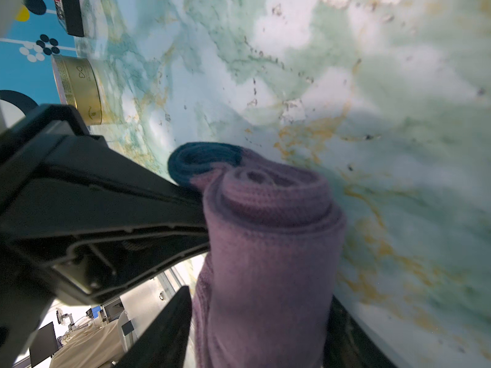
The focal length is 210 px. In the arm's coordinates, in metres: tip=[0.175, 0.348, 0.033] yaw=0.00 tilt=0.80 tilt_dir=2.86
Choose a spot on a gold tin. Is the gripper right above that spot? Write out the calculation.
Gold tin: at (73, 70)
Spot straight below the gripper: (281, 269)
Gap right in the image ≈ -0.358 m
Gap up in the image ≈ 0.138 m
Image right, in the arm's axes = (cos(yaw), sin(yaw)) = (cos(0.00), sin(0.00)) = (1.000, 0.000)
Image up, in the arm's axes = (-sin(yaw), cos(yaw)) = (0.000, 1.000)
Move = gap right · image right + gap up · image up = -0.358 · (1.000, 0.000) + 0.138 · (0.000, 1.000) = (-0.358, 0.138) m
Target = tip + move = (0.175, 0.348) + (-0.358, 0.138) = (-0.183, 0.486) m
Distance to move = √((-0.358)² + 0.138²) = 0.384 m
Lined up (within 0.02 m)? 0.384 ≥ 0.02, so no
